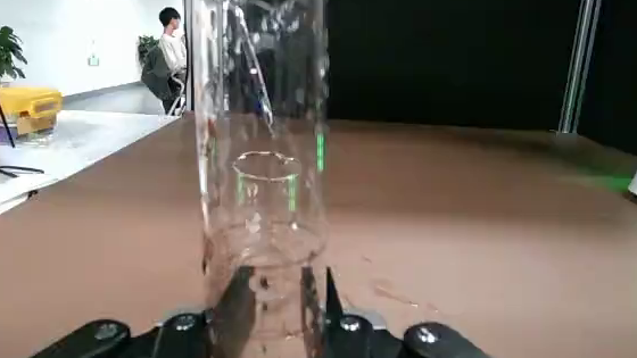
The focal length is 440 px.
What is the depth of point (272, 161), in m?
0.112
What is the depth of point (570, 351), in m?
0.347
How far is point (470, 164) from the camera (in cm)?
91.0
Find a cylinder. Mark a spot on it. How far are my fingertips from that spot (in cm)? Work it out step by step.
Where the fingertips would meet: at (282, 286), depth ≈ 15.6 cm
Cylinder: at (259, 32), depth ≈ 10.6 cm
Ahead = object depth - fingertip depth = 10.6 - 15.6 = -5.0 cm
Right of the fingertips ≈ -0.3 cm
Down from the fingertips ≈ -7.7 cm
Total distance = √(ahead² + right² + down²) = √((-5.0)² + (-0.3)² + (-7.7)²) = 9.2 cm
